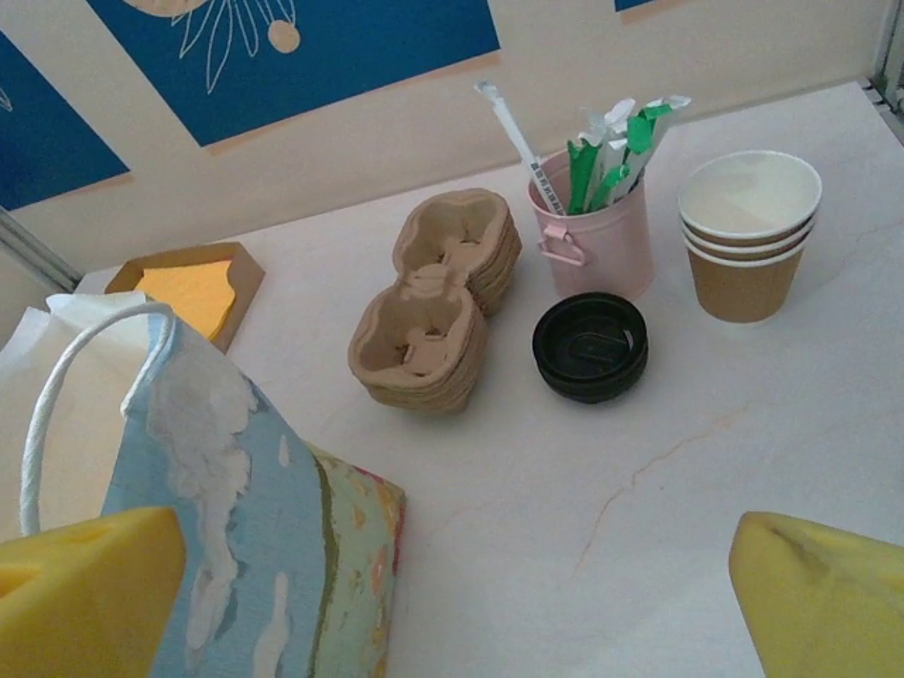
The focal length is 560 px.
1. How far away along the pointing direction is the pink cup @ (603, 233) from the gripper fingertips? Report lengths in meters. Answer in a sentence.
The approach depth from the fingertips to the pink cup @ (603, 233) is about 0.359 meters.
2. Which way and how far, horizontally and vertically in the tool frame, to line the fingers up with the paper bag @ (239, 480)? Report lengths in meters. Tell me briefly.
You'd move 0.101 meters left and 0.104 meters down.
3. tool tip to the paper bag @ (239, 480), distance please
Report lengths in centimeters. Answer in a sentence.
The gap between the jaw tips and the paper bag @ (239, 480) is about 19.6 centimeters.
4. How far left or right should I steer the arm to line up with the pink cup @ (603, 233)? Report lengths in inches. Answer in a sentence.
The lateral move that lines the hand up with the pink cup @ (603, 233) is 4.6 inches right.
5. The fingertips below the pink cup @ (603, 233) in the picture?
Yes.
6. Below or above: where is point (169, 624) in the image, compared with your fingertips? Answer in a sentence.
In the image, point (169, 624) is below the fingertips.
